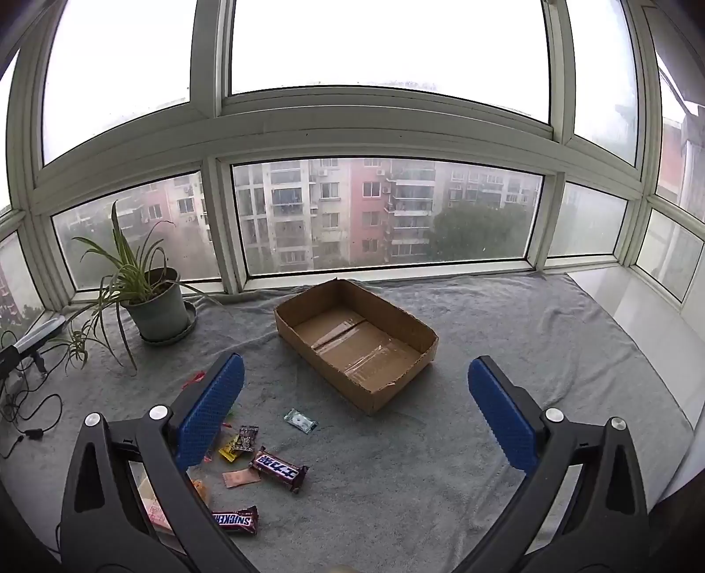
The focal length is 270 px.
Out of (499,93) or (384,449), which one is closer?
(384,449)

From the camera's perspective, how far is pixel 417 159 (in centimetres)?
56.0

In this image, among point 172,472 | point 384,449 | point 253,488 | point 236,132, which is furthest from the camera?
point 236,132

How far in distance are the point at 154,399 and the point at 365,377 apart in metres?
0.37

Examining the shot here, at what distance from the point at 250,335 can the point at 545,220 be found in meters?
0.83

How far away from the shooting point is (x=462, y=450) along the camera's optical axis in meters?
0.30

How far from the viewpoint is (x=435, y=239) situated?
2.214ft

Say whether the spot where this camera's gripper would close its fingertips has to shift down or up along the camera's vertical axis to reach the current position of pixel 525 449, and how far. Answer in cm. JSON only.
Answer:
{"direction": "down", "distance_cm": 1.8}

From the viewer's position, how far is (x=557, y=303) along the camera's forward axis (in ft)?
1.91

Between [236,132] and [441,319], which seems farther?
[441,319]

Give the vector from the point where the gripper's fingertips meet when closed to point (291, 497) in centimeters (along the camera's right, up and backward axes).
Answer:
(-7.7, -22.9, -11.5)

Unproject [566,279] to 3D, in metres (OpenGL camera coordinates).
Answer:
(0.692, -0.003, -0.688)

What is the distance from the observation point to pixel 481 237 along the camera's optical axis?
69.3cm

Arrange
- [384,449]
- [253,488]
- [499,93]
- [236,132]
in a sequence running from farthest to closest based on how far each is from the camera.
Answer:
[499,93] → [236,132] → [384,449] → [253,488]

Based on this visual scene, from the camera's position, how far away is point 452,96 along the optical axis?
48.8 cm

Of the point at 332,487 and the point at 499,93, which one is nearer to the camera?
the point at 332,487

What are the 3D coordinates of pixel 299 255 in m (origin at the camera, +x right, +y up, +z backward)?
(-0.131, 0.056, -0.642)

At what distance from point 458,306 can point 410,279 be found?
144 mm

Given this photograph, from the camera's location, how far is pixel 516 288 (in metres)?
0.65

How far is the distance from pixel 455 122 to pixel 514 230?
398mm

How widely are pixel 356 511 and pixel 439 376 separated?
257mm

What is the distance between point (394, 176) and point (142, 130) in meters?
0.57

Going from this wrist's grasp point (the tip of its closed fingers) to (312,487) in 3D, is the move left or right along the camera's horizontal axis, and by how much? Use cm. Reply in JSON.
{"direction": "left", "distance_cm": 5.3}

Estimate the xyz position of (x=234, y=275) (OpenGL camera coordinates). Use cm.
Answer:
(-27.8, 0.7, -59.0)

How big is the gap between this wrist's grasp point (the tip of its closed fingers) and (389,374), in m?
0.32

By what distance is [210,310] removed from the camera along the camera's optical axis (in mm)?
561

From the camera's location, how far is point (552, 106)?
49.2 cm
